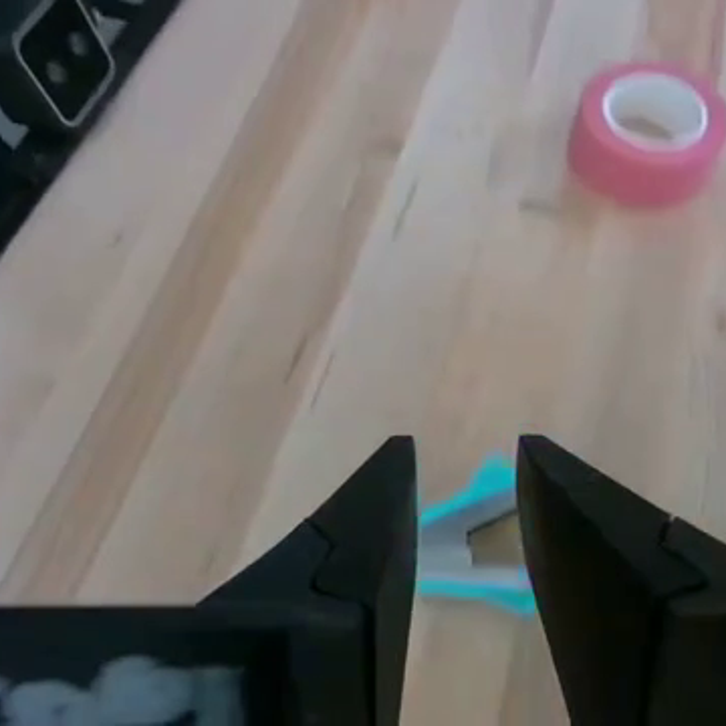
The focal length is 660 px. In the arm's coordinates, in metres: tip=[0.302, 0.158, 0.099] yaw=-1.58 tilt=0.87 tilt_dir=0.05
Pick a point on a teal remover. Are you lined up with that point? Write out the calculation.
Teal remover: pixel (470, 543)
Where the gripper would land if lowered vertically: (475, 590)
Offset right in the image ≈ -0.001 m
Offset up in the image ≈ 0.015 m
Image right, in the arm's axes = (cos(yaw), sin(yaw)) = (cos(-1.58), sin(-1.58)) = (-0.009, -1.000)
Image up, in the arm's axes = (-sin(yaw), cos(yaw)) = (1.000, -0.009)
Move = offset right * image right + offset up * image up = -0.001 * (-0.009, -1.000) + 0.015 * (1.000, -0.009) = (0.015, 0.001) m
Target = tip + move = (0.302, 0.158) + (0.015, 0.001) = (0.317, 0.159) m
Distance to move = sqrt(0.015^2 + 0.001^2) = 0.015 m
Lined up (within 0.02 m)? 0.015 < 0.02, so yes
